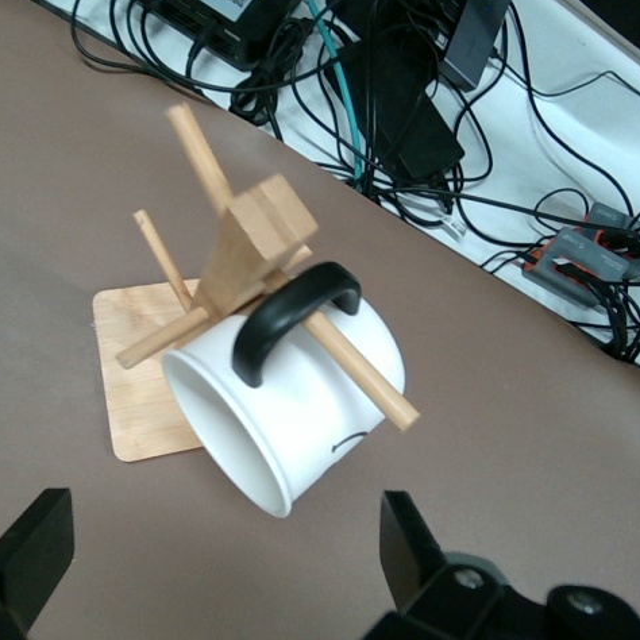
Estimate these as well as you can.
> Shift the hand to face the cup @ (x=277, y=434): how much over and up or down?
right: 0.7 inches; up: 0.5 inches
> Tell me the distance from the camera to the cup @ (x=277, y=434).
around 8.4 inches
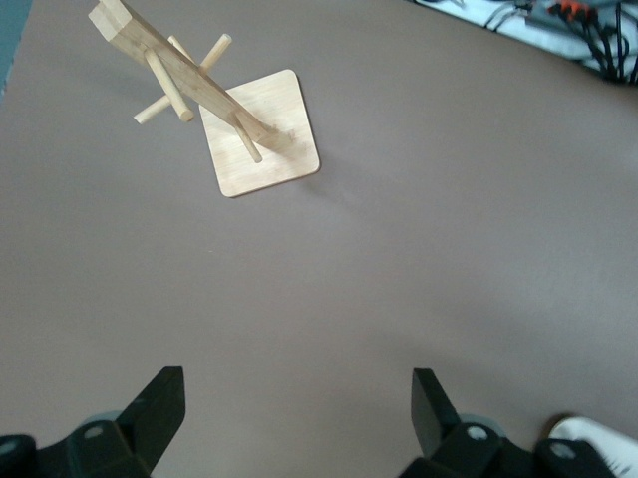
> Shift the hand to face the wooden stand @ (x=255, y=121): how much over and up or down?
left: 3.3 inches; up: 7.8 inches
> Tell me the distance from the camera to the wooden stand @ (x=255, y=121).
around 21.2 inches
